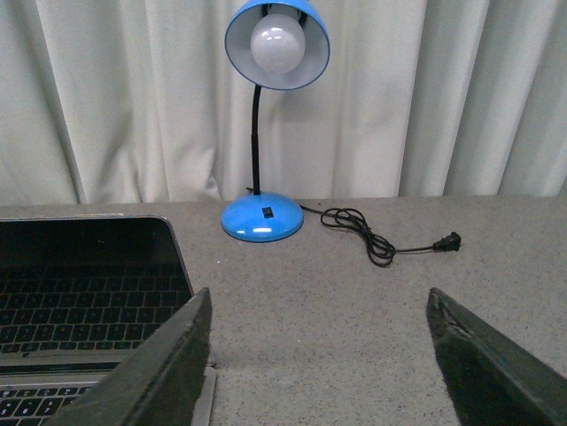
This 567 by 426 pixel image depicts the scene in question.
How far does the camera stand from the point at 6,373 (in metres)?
0.36

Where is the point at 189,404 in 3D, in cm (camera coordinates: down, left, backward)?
(4.4, 2.2, -8.3)

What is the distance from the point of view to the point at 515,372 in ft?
0.22

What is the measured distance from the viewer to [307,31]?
0.41 meters

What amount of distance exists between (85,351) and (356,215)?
48.3cm

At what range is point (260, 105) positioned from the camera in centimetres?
61.4

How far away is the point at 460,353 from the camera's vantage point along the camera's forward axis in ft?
0.27

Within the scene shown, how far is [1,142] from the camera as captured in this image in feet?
2.00

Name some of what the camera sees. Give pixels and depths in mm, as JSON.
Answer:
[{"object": "blue desk lamp", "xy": [262, 218], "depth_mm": 600}]

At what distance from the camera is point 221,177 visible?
70.0 cm

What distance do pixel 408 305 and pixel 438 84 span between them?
0.40 m

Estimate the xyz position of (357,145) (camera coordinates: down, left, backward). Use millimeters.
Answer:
(-136, -140, -674)

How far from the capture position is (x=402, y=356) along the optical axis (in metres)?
0.40

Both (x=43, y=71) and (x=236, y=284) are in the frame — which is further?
(x=43, y=71)

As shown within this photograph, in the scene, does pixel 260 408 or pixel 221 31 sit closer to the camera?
pixel 260 408

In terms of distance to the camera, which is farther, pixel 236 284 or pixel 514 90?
pixel 514 90

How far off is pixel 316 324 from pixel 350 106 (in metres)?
0.40

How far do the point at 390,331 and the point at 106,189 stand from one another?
1.885ft
